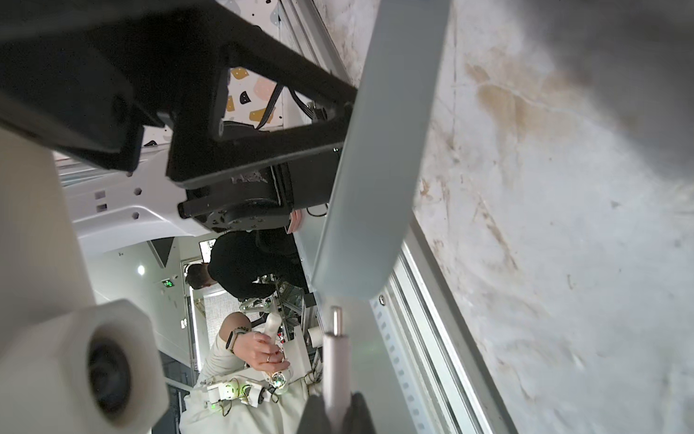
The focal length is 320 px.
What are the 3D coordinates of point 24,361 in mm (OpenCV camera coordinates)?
(-57, 24, 53)

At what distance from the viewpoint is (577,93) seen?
0.108m

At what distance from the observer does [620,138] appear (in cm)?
9.9

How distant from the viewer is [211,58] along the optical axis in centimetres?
11.6

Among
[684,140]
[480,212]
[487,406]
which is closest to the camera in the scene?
[684,140]

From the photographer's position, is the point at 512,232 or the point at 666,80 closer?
the point at 666,80

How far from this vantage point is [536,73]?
0.397 feet

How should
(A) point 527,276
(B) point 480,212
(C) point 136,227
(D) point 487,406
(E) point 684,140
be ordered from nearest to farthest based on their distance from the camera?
1. (E) point 684,140
2. (A) point 527,276
3. (B) point 480,212
4. (D) point 487,406
5. (C) point 136,227

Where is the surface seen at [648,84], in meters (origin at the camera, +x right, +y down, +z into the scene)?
(0.083, -0.034, 0.091)

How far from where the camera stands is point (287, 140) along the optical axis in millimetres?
116

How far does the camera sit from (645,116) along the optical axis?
0.092m

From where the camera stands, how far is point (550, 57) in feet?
0.376

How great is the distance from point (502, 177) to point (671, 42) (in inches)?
2.61

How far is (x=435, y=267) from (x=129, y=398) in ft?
0.628

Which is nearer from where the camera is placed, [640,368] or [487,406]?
[640,368]

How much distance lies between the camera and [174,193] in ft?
0.836

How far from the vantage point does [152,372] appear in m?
0.078

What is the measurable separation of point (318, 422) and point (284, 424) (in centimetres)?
93.3

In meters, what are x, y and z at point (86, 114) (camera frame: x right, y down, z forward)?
(-0.062, -0.022, 0.073)

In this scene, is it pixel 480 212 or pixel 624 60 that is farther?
pixel 480 212

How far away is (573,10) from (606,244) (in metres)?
0.071

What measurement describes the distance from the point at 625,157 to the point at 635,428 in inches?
3.41

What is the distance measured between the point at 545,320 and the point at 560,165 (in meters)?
0.062
